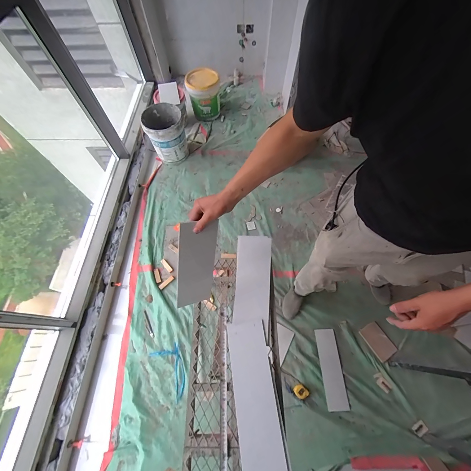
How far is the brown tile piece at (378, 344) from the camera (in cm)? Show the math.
Opposite edges: (365, 326), (390, 357)
True size ≈ 24.2 cm
Apparent size = √((390 − 365)² + (357 − 326)²) = 40 px
Focal length ≈ 220 px
Depth = focal length × true size ÷ apparent size = 220 × 24.2 ÷ 40 = 133.1 cm
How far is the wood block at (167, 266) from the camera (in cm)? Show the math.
Opposite edges: (161, 259), (172, 272)
True size ≈ 11.4 cm
Apparent size = √((172 − 161)² + (272 − 259)²) = 17 px
Depth = focal length × true size ÷ apparent size = 220 × 11.4 ÷ 17 = 147.5 cm
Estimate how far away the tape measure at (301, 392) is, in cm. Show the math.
Opposite edges: (294, 385), (306, 398)
True size ≈ 9.4 cm
Apparent size = √((306 − 294)² + (398 − 385)²) = 18 px
Depth = focal length × true size ÷ apparent size = 220 × 9.4 ÷ 18 = 114.9 cm
